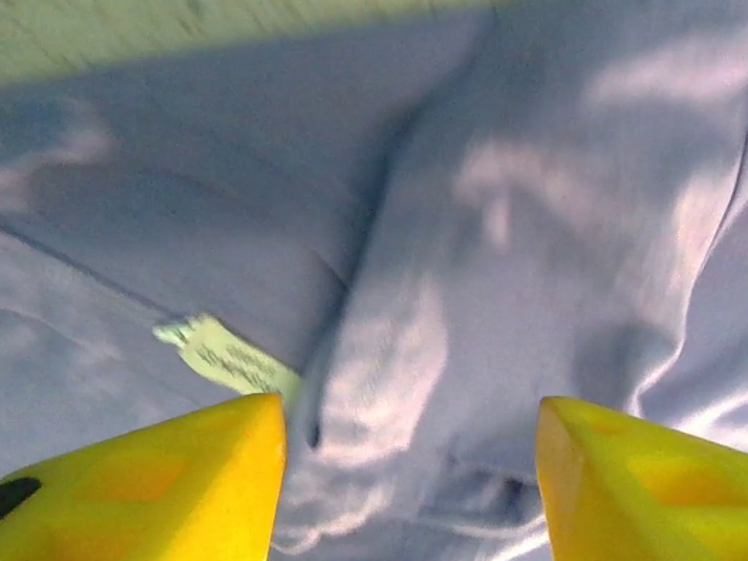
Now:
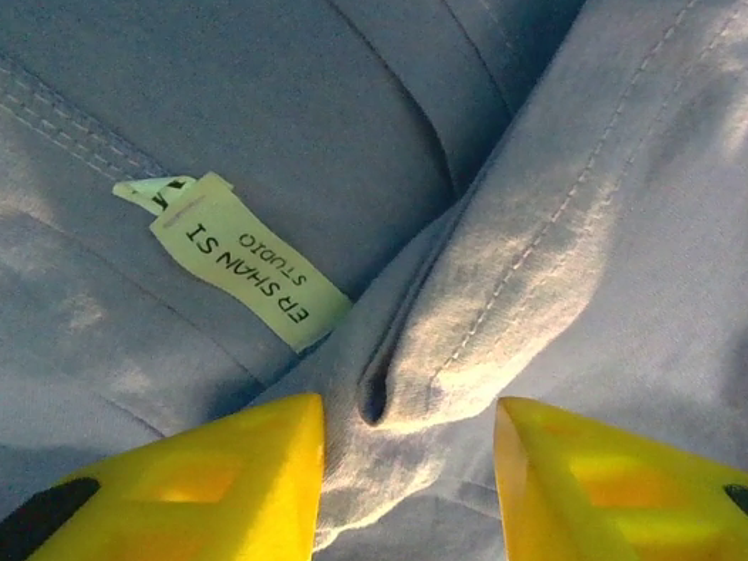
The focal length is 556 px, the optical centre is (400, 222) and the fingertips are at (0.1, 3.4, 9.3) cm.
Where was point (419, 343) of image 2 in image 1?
[337, 394]
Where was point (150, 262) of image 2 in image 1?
[181, 376]
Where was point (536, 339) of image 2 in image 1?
[417, 381]
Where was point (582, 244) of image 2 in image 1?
[426, 314]
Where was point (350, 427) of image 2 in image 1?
[304, 455]
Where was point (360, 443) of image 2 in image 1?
[315, 468]
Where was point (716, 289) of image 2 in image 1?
[542, 329]
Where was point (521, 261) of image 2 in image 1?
[386, 332]
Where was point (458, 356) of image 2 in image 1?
[369, 401]
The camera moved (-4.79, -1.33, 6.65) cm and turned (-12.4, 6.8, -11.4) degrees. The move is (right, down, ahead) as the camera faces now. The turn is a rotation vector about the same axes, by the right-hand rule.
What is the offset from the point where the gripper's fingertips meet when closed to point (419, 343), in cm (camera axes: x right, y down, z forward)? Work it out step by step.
In image 1: (337, 394)
Lens distortion: small
With the camera's turn undone = (337, 394) rotated by (12.4, -6.8, 11.4) degrees = (252, 250)
Disparity in x = 252 - 419 = -167 px
Pixels from centre = 252 - 400 = -148 px
Depth = (focal length * move right - pixels from centre * move ahead) / disparity = (556 * (-4.79) - (-148) * 6.65) / (-167) = (-2663.24 - (-984.2)) / (-167) = -1679.04 / (-167) = 10.1 cm
Right of the camera = (x - centre x) * depth / focal length = (419 - 400) * 10.1 / 556 = 0.3 cm
Down from the camera = (y - centre y) * depth / focal length = (343 - 222) * 10.1 / 556 = 2.2 cm
Offset = (right, down, depth) - fingertips = (0.3, 2.2, 10.1) - (0.1, 3.4, 9.3) = (0.2, -1.2, 0.8) cm
Would closing now pinch that exact spot? maybe
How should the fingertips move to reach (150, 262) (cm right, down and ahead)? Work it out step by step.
In image 1: (181, 376)
Lens distortion: small
With the camera's turn undone = (181, 376) rotated by (12.4, -6.8, 11.4) degrees = (93, 204)
Disparity in y = 204 - 262 = -58 px
Pixels from centre = 204 - 222 = -18 px
Depth = (focal length * move down - pixels from centre * move ahead) / disparity = (556 * (-1.33) - (-18) * 6.65) / (-58) = (-739.48 - (-119.7)) / (-58) = -619.78 / (-58) = 10.7 cm
Right of the camera = (x - centre x) * depth / focal length = (150 - 400) * 10.7 / 556 = -4.8 cm
Down from the camera = (y - centre y) * depth / focal length = (262 - 222) * 10.7 / 556 = 0.8 cm
Offset = (right, down, depth) - fingertips = (-4.8, 0.8, 10.7) - (0.1, 3.4, 9.3) = (-4.9, -2.6, 1.4) cm
Would closing now pinch that exact spot? no
